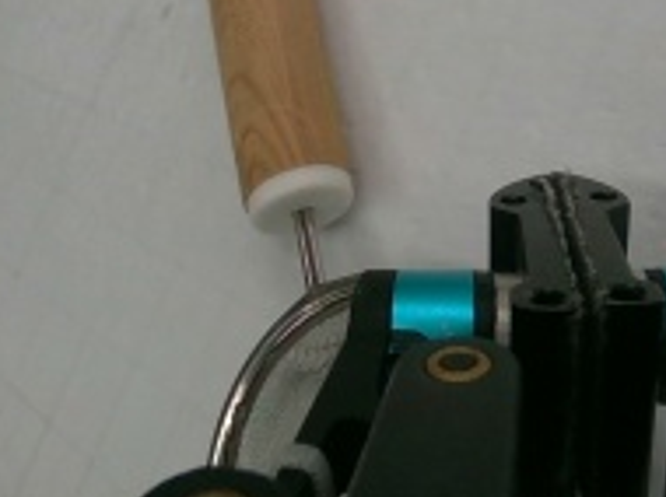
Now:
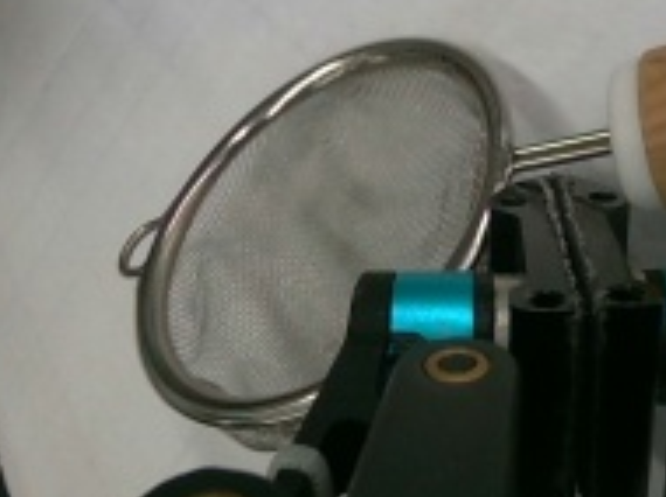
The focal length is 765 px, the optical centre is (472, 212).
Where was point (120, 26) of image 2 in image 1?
out of view
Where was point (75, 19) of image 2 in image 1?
out of view
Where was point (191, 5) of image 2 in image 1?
out of view
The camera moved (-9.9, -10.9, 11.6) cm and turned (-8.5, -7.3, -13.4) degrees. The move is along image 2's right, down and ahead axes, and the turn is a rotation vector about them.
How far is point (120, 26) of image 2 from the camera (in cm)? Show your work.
Same point in image 1: out of view, so can't triangulate
Depth by eye ≈ 20.1 cm
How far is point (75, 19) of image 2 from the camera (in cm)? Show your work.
Same point in image 1: out of view, so can't triangulate
Depth by eye ≈ 21.6 cm
